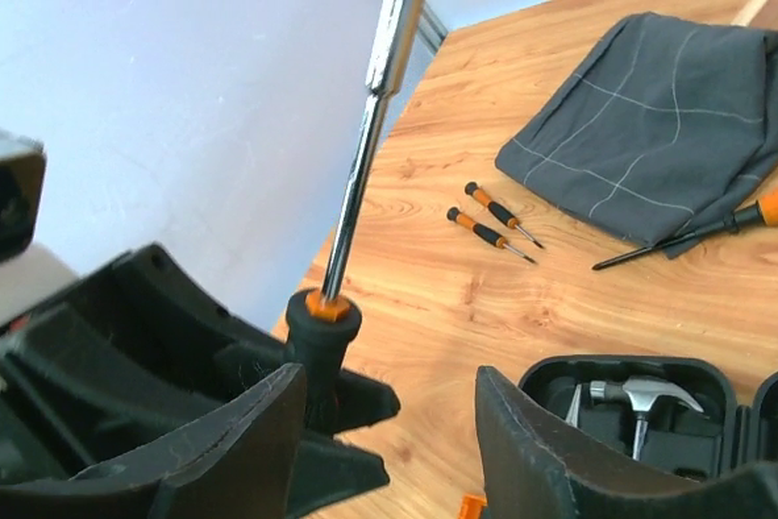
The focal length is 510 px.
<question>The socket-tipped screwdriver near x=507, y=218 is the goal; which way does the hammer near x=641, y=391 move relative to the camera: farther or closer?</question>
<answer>farther</answer>
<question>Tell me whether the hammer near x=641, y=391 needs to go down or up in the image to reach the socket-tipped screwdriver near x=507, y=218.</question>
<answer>up</answer>
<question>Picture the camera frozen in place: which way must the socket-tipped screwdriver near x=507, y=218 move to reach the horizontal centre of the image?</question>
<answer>left</answer>
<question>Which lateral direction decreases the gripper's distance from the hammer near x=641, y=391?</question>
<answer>right</answer>
